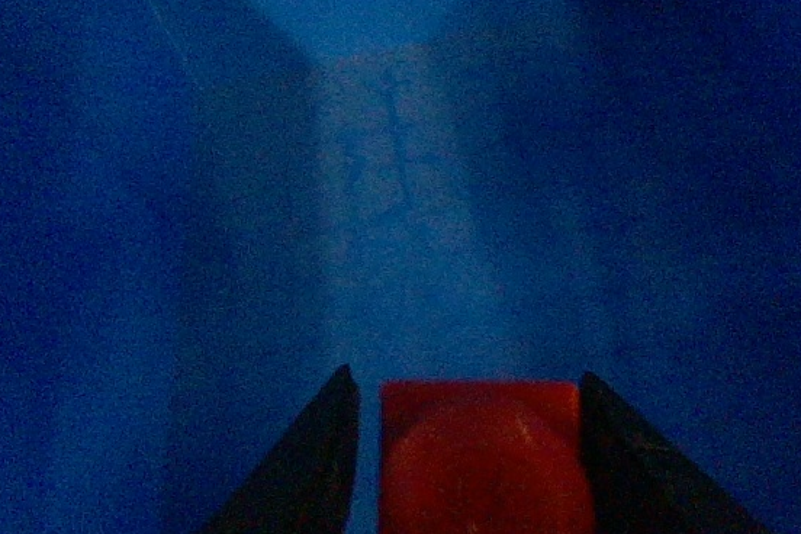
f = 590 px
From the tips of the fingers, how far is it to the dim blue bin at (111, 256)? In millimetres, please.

199

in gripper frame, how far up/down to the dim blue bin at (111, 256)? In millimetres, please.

55 down

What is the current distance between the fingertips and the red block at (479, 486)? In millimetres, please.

27

